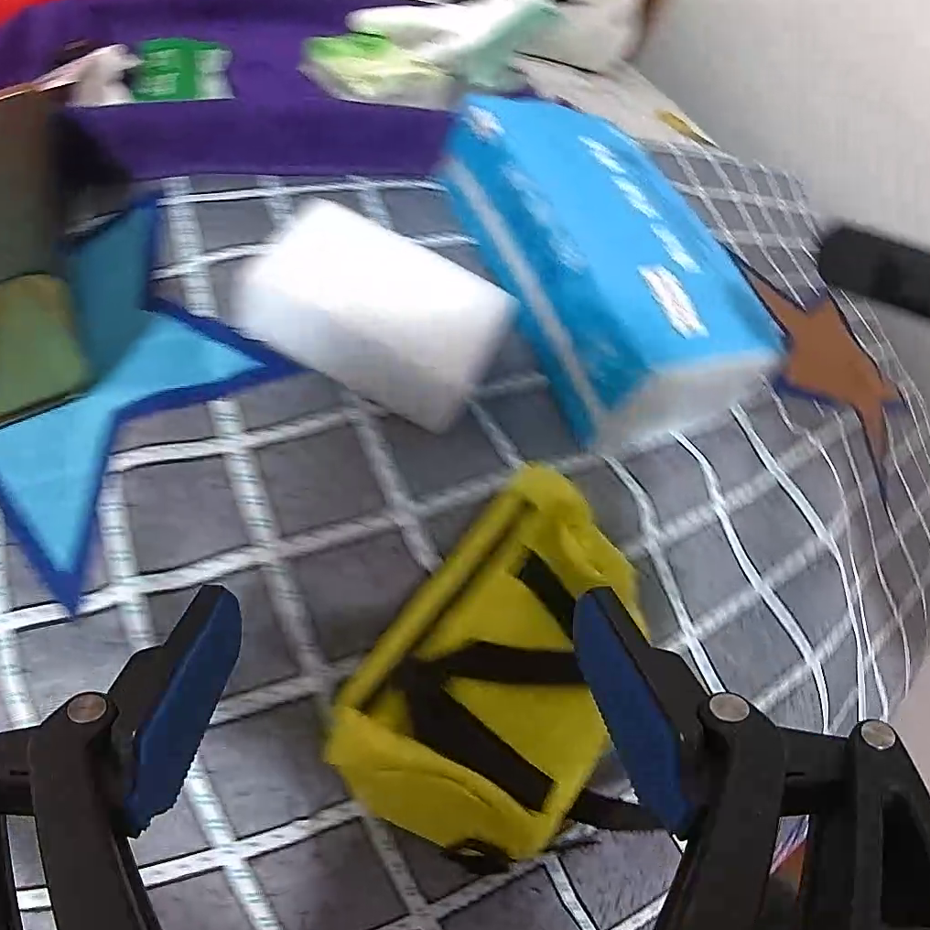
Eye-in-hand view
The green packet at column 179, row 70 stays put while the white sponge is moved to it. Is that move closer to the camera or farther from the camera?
farther
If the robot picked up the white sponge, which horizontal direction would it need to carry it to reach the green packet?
left
